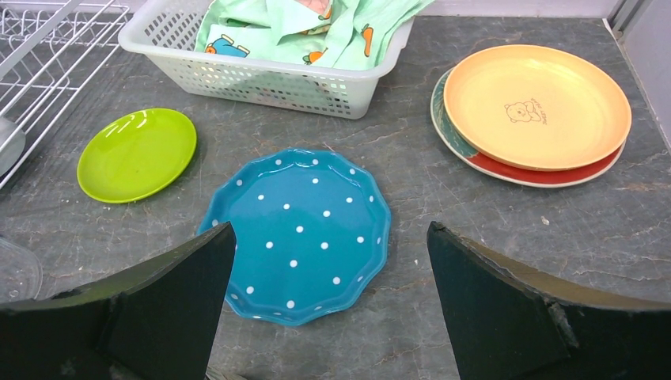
Between pixel (150, 364) and pixel (271, 150), which is nearer the lens?
Options: pixel (150, 364) | pixel (271, 150)
pixel (150, 364)
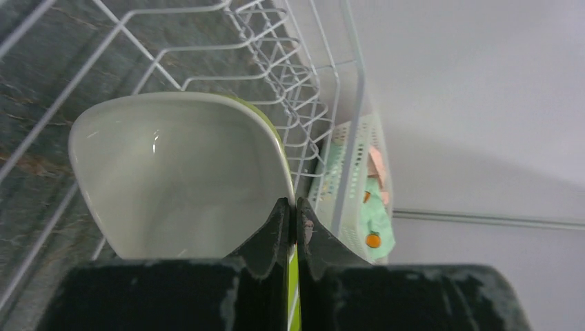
Between pixel (330, 244) and pixel (158, 242), which is nearer the lens?
Options: pixel (158, 242) | pixel (330, 244)
pixel (330, 244)
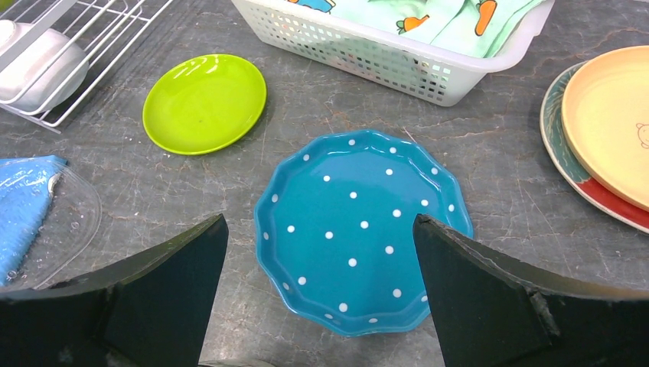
Between pixel (144, 30) and pixel (115, 252), which is nearer the lens?
Options: pixel (144, 30) | pixel (115, 252)
pixel (115, 252)
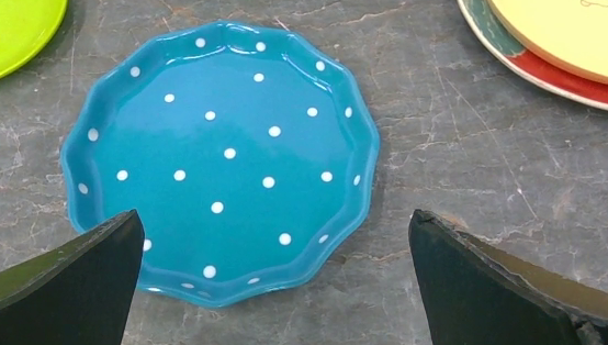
Between pixel (596, 313) and pixel (306, 302), which is nearer the lens?
Options: pixel (306, 302) | pixel (596, 313)
pixel (596, 313)
